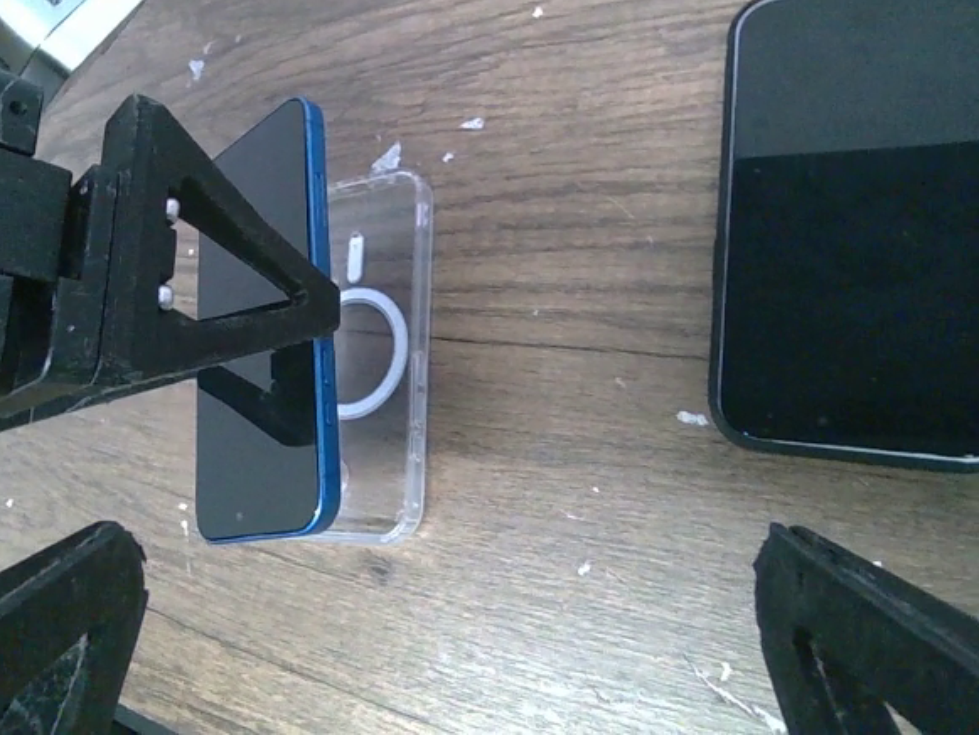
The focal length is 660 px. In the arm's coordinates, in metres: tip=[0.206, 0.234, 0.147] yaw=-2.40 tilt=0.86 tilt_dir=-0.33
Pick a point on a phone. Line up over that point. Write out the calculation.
Phone: at (848, 331)
Going straight down, the gripper lands at: (652, 547)
Gap right in the picture ~ 0.063 m
Gap up in the picture ~ 0.059 m
Picture right, in the arm's axes = (cos(yaw), sin(yaw)) = (cos(-2.40), sin(-2.40)) = (-0.737, -0.675)
Picture up, in the arm's axes = (-sin(yaw), cos(yaw)) = (0.675, -0.737)
Move = gap right * picture right + gap up * picture up = 0.063 * (-0.737, -0.675) + 0.059 * (0.675, -0.737) = (-0.007, -0.086) m
Goal = tip + move = (0.206, 0.234) + (-0.007, -0.086) = (0.199, 0.148) m
Length of the move = sqrt((-0.007)**2 + (-0.086)**2) = 0.086 m
Lined up already (within 0.02 m)? 0.086 >= 0.02, so no
